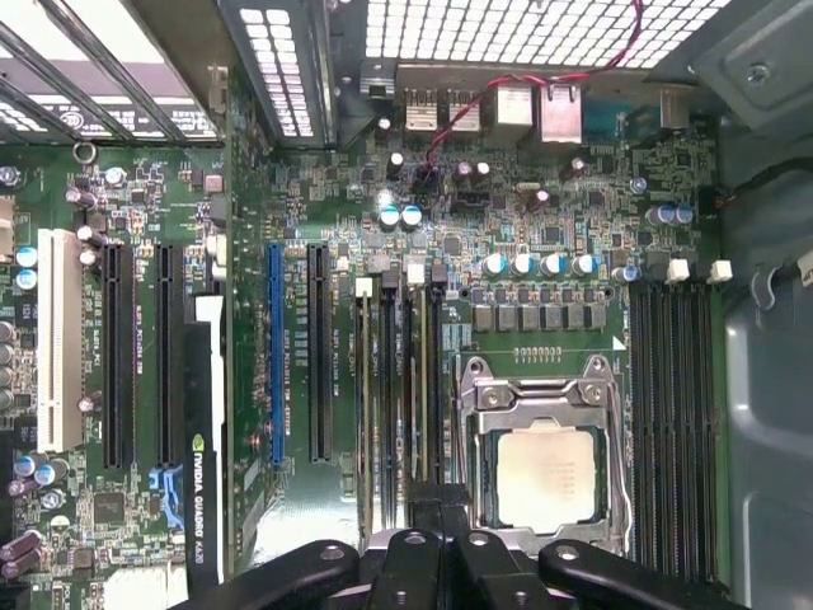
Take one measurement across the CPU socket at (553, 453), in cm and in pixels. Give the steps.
Physical size ≈ 7.3 cm
Edges: (460, 456), (620, 452)
Size in pixels = √((620 - 460)² + (456 - 452)²) = 160 px
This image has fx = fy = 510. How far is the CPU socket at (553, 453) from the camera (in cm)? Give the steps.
Depth = focal length · physical size / size in pixels = 510 · 7.3 / 160 = 23.3 cm
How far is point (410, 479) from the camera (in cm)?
21.4
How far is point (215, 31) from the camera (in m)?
0.129
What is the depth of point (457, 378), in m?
0.217
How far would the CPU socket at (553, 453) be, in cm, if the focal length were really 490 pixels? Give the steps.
Depth = focal length · physical size / size in pixels = 490 · 7.3 / 160 = 22.4 cm
